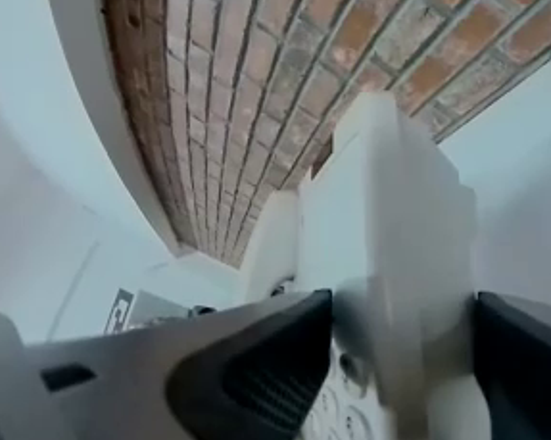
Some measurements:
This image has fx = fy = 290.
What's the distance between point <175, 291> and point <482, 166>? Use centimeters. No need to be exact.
Just about 268 centimeters.
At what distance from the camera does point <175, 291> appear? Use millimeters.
Estimated at 2646 millimeters.
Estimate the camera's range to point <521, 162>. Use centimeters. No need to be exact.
The depth is 22 centimeters.
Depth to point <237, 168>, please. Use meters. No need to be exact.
0.89 meters, roughly.
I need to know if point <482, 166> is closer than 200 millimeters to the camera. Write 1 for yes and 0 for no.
0
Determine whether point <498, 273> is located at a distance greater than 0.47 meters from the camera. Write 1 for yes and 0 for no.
0
